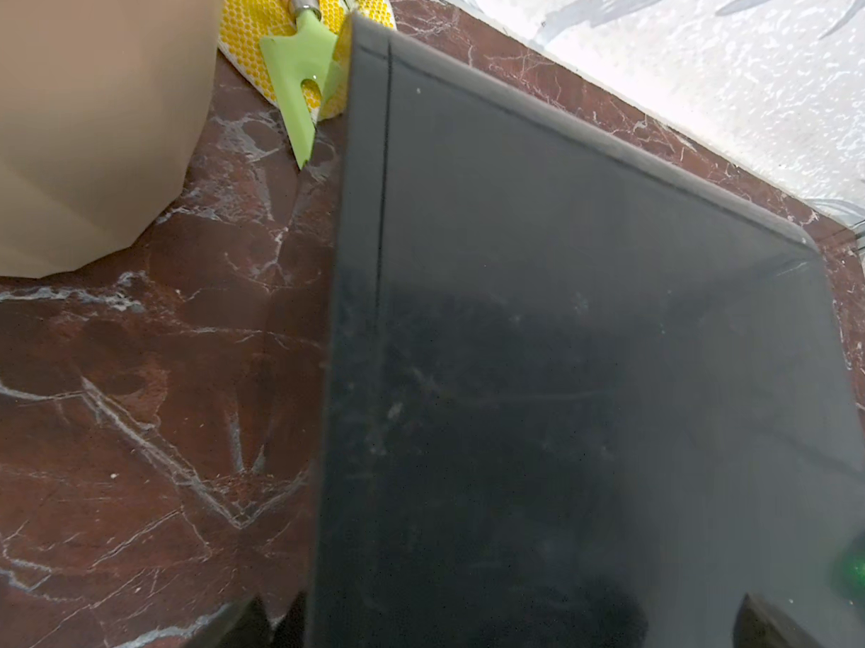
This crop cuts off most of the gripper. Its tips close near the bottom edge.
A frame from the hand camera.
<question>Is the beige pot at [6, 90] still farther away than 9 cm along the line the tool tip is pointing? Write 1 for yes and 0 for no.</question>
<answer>0</answer>
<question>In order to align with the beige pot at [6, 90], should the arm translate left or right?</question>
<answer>left</answer>
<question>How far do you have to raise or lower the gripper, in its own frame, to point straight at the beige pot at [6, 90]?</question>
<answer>up: 8.9 cm</answer>
